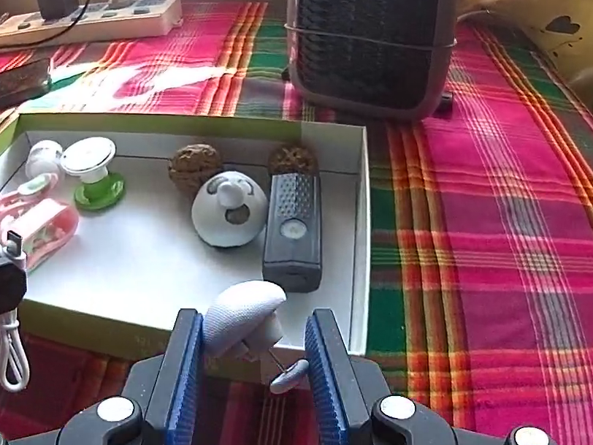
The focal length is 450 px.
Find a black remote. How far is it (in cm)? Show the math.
Pixel: (291, 259)
Endpoints: (266, 232), (320, 232)
Size in the image = 320 - 266 = 54 px
Real size ≈ 2.6 cm
Depth = focal length × real size / size in the image = 450 × 2.6 / 54 = 21.7 cm
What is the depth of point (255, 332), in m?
0.112
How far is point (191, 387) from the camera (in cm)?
9.3
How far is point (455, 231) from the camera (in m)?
0.237
